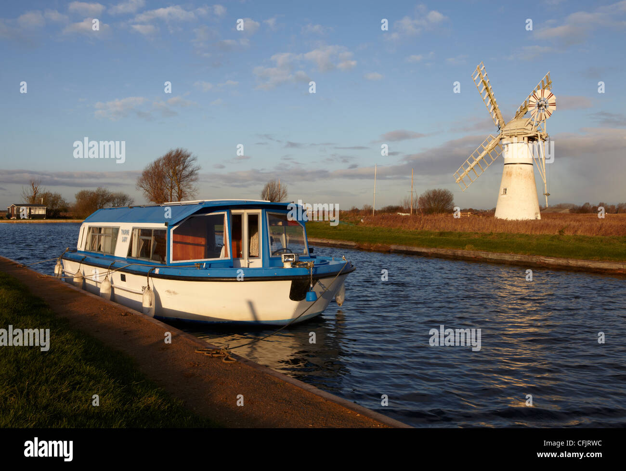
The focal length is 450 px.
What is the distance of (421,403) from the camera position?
774 cm

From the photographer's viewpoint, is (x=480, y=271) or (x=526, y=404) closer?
(x=526, y=404)

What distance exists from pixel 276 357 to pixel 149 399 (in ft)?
14.9

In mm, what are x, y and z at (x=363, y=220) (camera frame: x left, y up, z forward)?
(-6608, 1992, 58969)

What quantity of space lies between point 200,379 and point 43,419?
7.89 feet

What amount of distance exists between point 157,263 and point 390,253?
2415cm

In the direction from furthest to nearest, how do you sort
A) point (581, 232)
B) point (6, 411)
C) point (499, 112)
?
point (499, 112)
point (581, 232)
point (6, 411)

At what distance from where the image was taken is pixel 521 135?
40.3 m

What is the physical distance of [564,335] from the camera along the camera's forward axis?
39.7 ft

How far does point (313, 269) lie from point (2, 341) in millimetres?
6742

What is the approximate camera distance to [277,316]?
11.7m

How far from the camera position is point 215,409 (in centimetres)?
592

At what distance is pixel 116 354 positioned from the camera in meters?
7.80

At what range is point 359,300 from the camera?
17.0m

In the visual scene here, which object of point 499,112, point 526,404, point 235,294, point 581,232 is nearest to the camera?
point 526,404

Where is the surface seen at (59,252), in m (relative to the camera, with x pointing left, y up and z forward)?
(19.39, -1.27, 34.34)

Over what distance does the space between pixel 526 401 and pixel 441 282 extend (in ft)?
42.0

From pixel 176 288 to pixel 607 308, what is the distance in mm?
13858

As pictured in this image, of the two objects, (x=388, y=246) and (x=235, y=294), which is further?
(x=388, y=246)

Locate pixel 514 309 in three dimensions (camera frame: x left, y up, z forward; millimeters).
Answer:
(-6770, -2483, 15086)

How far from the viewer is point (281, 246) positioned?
12.9 metres

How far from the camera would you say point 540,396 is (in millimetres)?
8195
